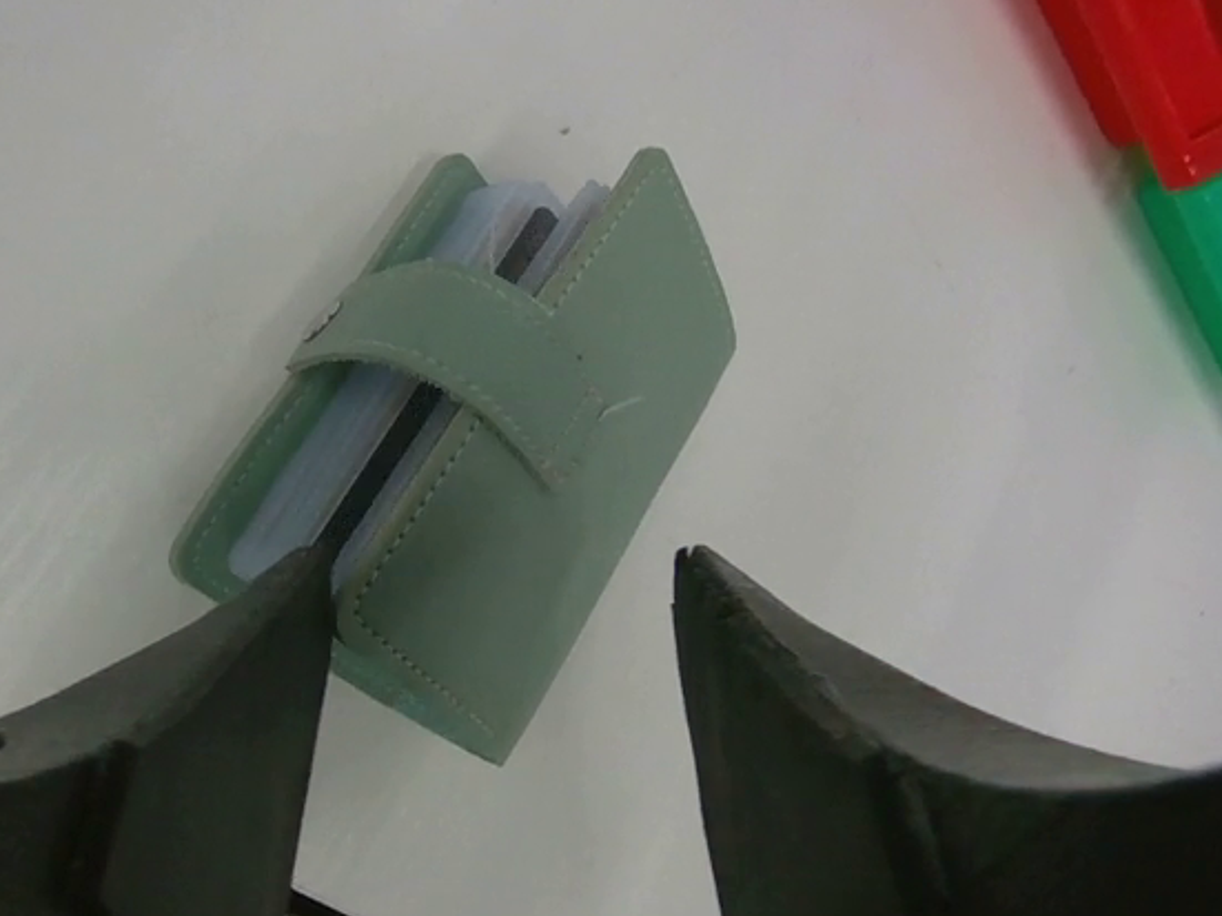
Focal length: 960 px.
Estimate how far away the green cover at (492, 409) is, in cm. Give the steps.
Physical size ≈ 6.9 cm
Endpoints: (330, 312), (648, 503)
Size in pixels = sqrt((648 - 330)^2 + (503 - 312)^2) = 371 px
Distance from the camera = focal length * physical size / size in pixels = 960 * 6.9 / 371 = 17.9 cm
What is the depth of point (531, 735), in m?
0.218
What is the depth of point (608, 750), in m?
0.228
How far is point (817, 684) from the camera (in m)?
0.090
